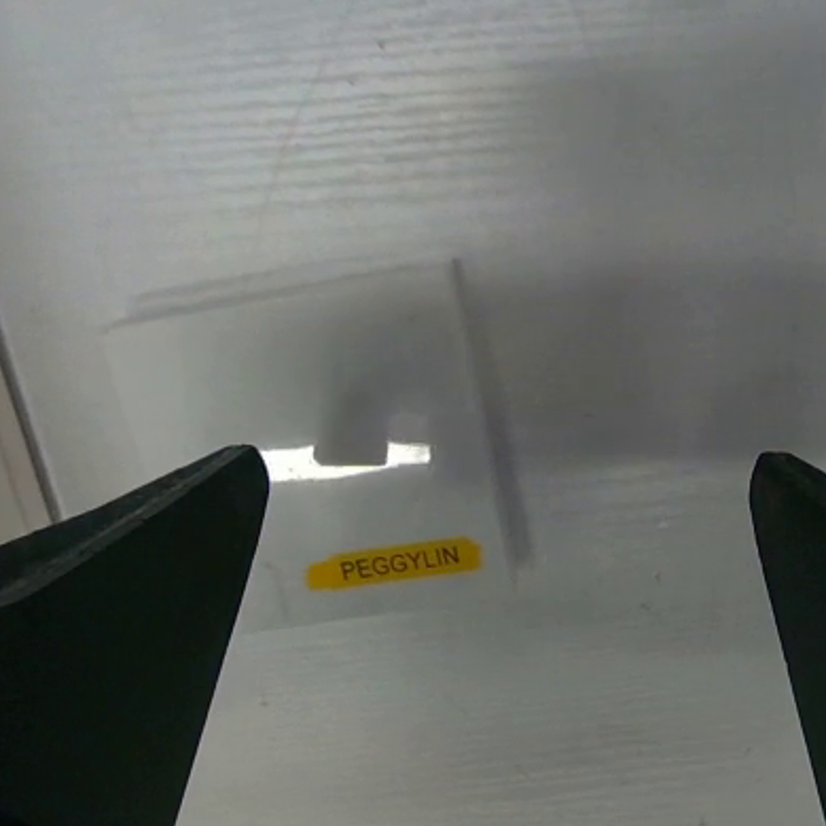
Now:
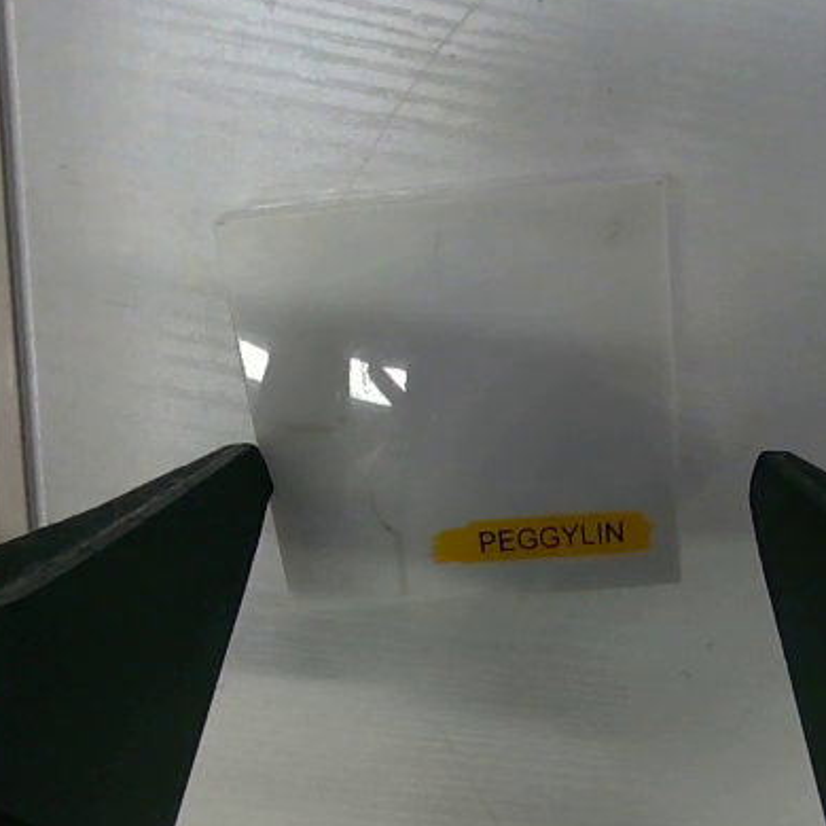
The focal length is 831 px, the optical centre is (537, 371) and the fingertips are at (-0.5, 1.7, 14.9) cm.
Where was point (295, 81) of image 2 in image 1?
[184, 198]
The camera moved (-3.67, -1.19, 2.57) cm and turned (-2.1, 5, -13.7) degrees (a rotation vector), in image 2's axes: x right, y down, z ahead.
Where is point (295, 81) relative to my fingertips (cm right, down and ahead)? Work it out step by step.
Match in image 1: (184, 198)
Lens distortion: small
Without the rotation = (184, 198) rotated by (2.1, -5, 13.7) degrees = (150, 67)
Parallax in x = 150 - 295 = -145 px
Pixels from centre = 150 - 537 = -387 px
Depth = (focal length × move right - pixels from centre × move ahead) / parallax = (831 × (-3.67) - (-387) × 2.57) / (-145) = (-3049.77 - (-994.59)) / (-145) = -2055.18 / (-145) = 14.2 cm
Right of the camera = (x - centre x) × depth / focal length = (295 - 537) × 14.2 / 831 = -4.1 cm
Down from the camera = (y - centre y) × depth / focal length = (81 - 371) × 14.2 / 831 = -5.0 cm
Offset = (right, down, depth) - fingertips = (-4.1, -5.0, 14.2) - (-0.5, 1.7, 14.9) = (-3.6, -6.7, -0.7) cm
Between the fingers? no
